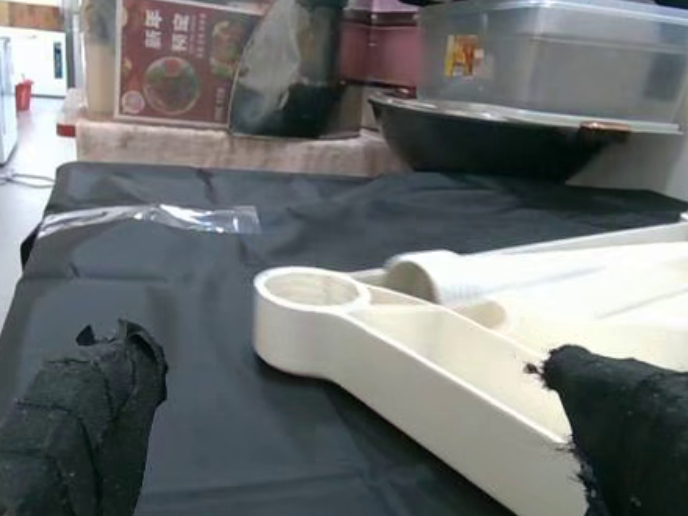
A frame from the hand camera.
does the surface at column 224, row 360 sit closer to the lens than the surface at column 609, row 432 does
no
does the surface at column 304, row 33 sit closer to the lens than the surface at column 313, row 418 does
no
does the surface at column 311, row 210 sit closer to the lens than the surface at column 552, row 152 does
yes
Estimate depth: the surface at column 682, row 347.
~275 millimetres
